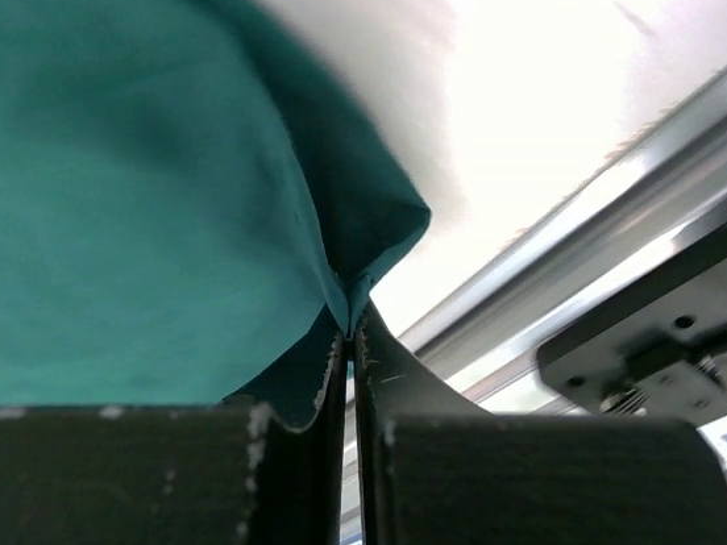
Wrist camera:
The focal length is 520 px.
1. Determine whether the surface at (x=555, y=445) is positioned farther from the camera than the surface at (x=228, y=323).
No.
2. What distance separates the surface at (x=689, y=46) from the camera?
12.8 cm.
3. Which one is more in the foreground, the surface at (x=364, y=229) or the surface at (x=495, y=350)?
The surface at (x=364, y=229).
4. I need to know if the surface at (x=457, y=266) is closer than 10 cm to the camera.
No.
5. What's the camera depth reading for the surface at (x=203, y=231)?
16.9 cm.
